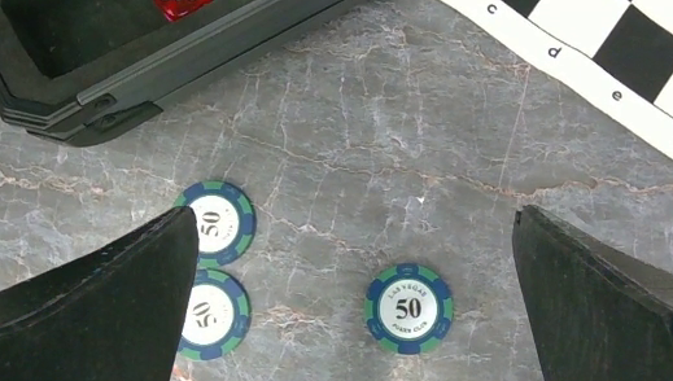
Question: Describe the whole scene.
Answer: Three blue and green poker chips marked 50 lie on a grey, veined, marble-look surface, with two on the left and one nearer the middle. An open black case with something red inside is at the upper left, and part of a black and white checkered board with lettered edges is at the upper right. Two dark gripper fingers reach in from the lower left and lower right.

Question: Report the depth value at point <64, 27>.
Answer: It's about 23.7 cm away.

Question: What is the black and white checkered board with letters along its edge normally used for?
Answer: It is normally used for playing chess.

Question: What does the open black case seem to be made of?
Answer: It seems to be made of hard black plastic.

Question: please estimate depth for the loose chip near <409, 309>
Answer: About 25.6 cm from the camera.

Question: Compute the depth of point <136, 60> in camera coordinates.
Answer: 21.3 cm from the camera.

